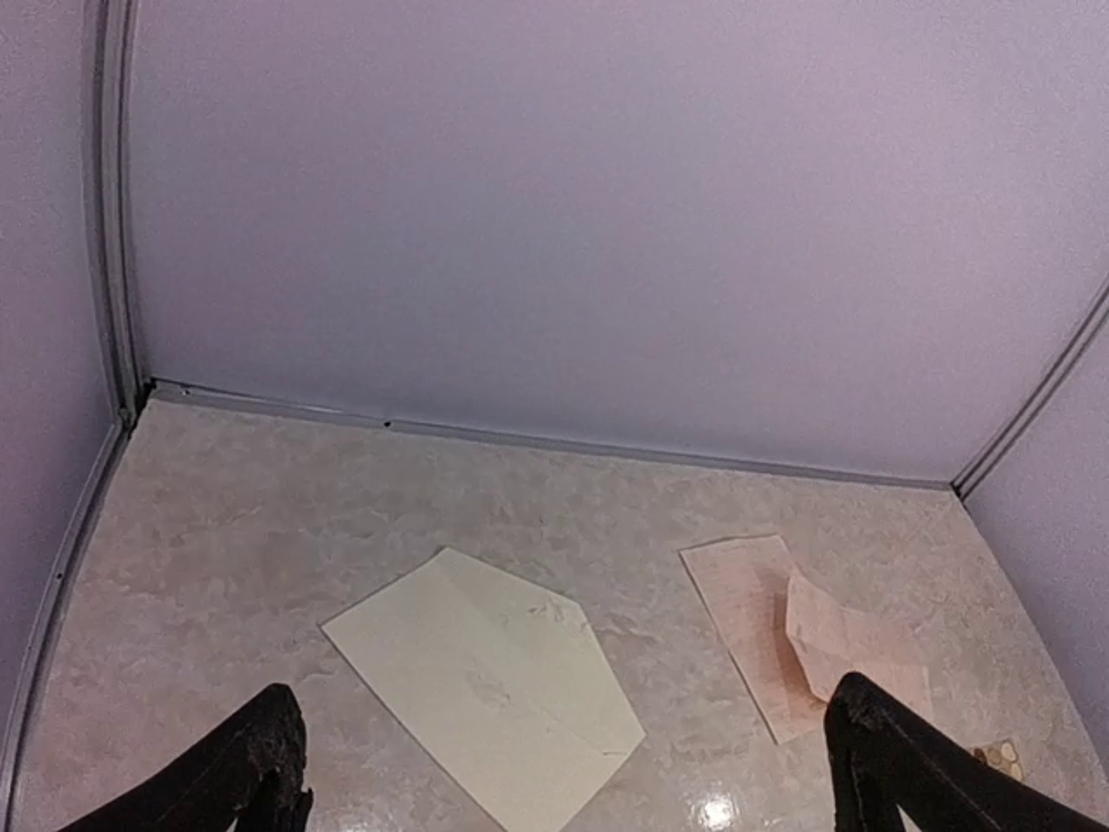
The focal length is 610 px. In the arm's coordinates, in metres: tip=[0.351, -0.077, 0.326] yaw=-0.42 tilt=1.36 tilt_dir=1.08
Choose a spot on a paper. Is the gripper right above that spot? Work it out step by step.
Paper: at (487, 663)
Spot straight below the gripper: below the picture
Error right in the picture ≈ 0.046 m
Error up in the picture ≈ 0.179 m
Picture right, in the arm's axes = (cos(yaw), sin(yaw)) = (cos(-0.42), sin(-0.42)) = (0.913, -0.408)
Picture up, in the arm's axes = (-sin(yaw), cos(yaw)) = (0.408, 0.913)
Move = error right × picture right + error up × picture up = 0.046 × (0.913, -0.408) + 0.179 × (0.408, 0.913) = (0.115, 0.145) m
Target = tip + move = (0.351, -0.077) + (0.115, 0.145) = (0.466, 0.068) m
Distance to move = √(0.115² + 0.145²) = 0.185 m
Lined up (within 0.02 m)? 0.185 ≥ 0.02, so no
